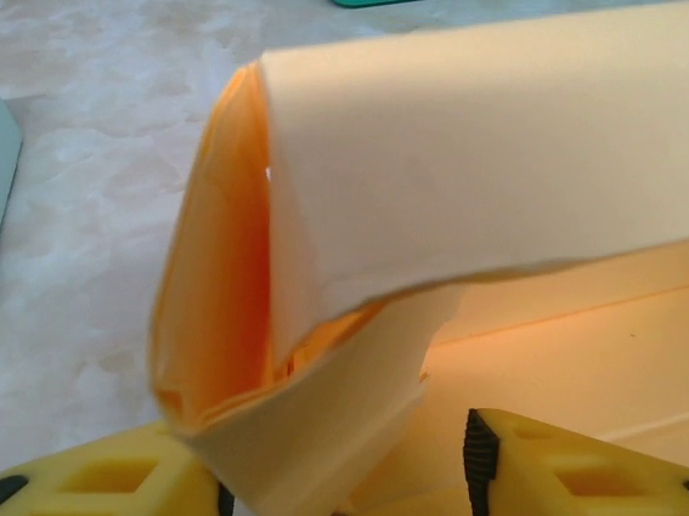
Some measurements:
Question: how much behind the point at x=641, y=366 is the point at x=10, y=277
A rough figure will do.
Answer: 30 mm

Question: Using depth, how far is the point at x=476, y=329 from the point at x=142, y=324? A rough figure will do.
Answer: 106 mm

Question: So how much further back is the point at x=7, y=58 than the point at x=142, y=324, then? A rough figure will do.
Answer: 99 mm

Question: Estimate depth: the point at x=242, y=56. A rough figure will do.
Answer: 251 mm

